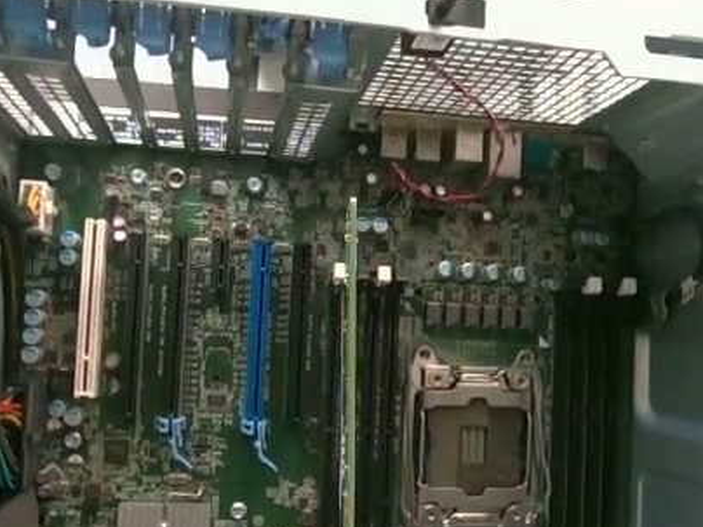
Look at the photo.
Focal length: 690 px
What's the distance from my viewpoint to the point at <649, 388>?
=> Approximately 14.7 inches.
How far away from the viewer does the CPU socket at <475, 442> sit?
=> Estimated at 14.1 inches.
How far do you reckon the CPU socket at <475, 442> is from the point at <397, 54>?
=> The distance is about 7.9 inches.
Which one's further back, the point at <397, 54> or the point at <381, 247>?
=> I think the point at <381, 247>.
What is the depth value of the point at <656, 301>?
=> I'd say 14.6 inches.
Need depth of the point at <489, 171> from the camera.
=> It's 13.8 inches away.
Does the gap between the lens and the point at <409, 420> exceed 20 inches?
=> No.
